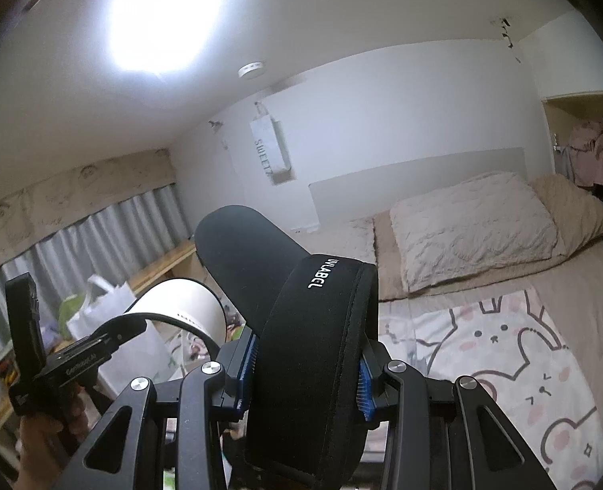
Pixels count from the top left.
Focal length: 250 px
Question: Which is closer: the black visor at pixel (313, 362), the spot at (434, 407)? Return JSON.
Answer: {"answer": "spot at (434, 407)"}

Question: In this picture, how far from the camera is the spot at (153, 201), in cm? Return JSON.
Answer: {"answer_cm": 127.5}

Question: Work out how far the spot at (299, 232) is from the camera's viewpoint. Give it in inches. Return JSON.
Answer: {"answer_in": 52.0}

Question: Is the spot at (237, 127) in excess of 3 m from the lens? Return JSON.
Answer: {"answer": false}

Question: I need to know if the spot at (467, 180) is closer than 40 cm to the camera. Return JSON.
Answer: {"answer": false}

